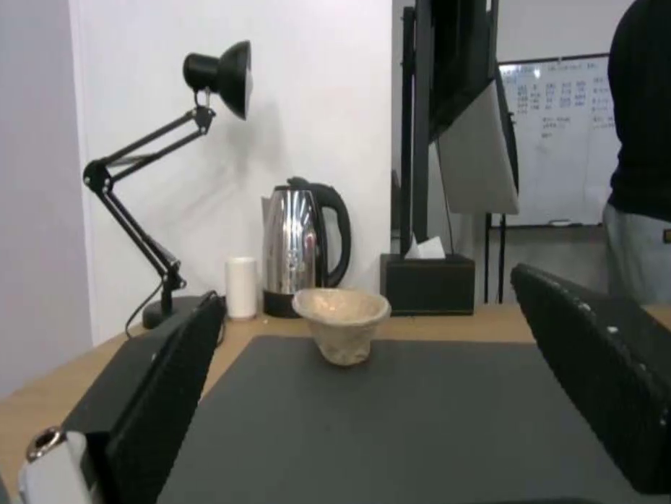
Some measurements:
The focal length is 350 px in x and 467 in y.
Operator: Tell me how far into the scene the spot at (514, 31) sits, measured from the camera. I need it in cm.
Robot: Roughly 272 cm.
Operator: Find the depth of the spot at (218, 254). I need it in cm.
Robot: Roughly 93 cm.
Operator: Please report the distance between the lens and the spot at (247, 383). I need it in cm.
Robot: Roughly 48 cm.
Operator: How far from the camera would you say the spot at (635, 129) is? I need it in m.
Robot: Roughly 1.06 m.
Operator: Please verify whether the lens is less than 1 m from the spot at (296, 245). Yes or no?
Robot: Yes.
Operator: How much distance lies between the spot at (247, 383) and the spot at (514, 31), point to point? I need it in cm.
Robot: Roughly 305 cm.
